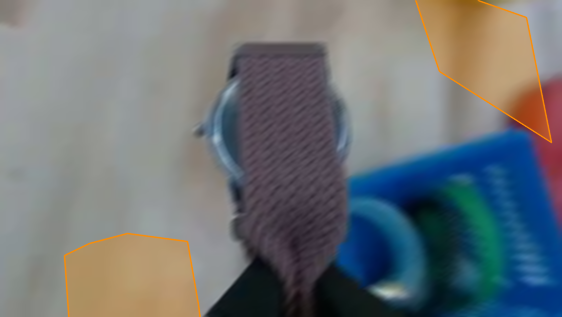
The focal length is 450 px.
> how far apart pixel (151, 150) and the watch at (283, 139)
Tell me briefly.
Somewhere around 13.5 centimetres.
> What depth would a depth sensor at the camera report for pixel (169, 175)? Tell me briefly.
Somewhere near 22.4 centimetres.
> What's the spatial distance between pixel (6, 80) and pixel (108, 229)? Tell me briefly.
It comes to 8.1 centimetres.
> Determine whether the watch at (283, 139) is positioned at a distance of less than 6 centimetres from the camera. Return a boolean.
False
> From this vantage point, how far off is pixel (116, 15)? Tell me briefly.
23.1 centimetres, roughly.
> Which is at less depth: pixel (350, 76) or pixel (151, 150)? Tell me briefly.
pixel (151, 150)
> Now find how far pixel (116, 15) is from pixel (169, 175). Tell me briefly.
8.6 centimetres
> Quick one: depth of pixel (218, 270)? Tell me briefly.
It's about 22.4 centimetres away.
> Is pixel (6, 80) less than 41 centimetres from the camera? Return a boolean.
True
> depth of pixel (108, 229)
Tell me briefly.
Close to 20.4 centimetres.
